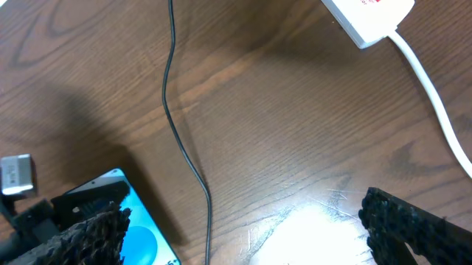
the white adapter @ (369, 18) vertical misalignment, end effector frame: 0.076 metres up
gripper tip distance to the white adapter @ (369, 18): 0.265 metres
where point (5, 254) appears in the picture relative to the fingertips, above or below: Below
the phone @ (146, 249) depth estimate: 0.305 metres
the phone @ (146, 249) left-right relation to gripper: Left
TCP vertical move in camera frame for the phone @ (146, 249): Down
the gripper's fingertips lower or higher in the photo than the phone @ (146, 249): Higher
